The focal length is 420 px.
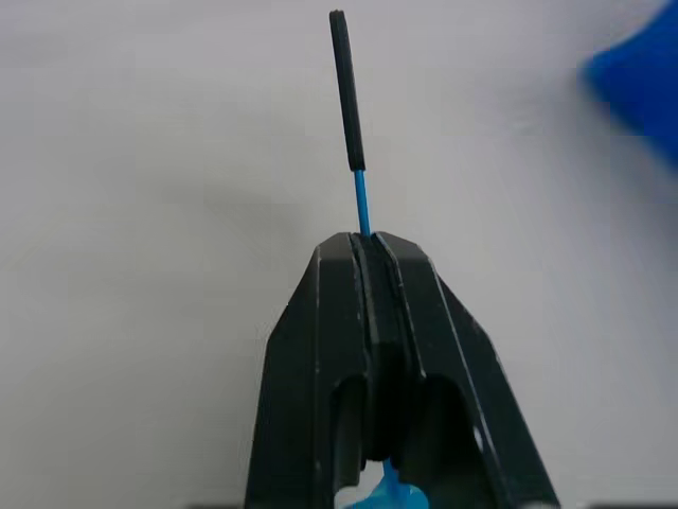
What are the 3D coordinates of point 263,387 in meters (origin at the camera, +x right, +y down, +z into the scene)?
(-0.010, 0.019, 0.058)

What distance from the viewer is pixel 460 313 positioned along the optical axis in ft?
0.211

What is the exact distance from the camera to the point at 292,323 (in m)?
0.064

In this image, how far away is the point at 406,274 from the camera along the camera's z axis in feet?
0.222

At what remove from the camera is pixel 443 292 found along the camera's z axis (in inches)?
2.62

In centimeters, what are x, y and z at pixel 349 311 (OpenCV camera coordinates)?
(0.2, 0.9, 6.3)

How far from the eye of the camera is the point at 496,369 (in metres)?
0.060

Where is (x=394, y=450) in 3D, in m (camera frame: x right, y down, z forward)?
(0.010, 0.032, 0.067)

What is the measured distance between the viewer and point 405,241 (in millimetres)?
78

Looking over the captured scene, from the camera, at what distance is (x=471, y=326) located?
0.208ft

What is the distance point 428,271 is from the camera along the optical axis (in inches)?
2.70

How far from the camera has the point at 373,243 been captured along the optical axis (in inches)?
3.18
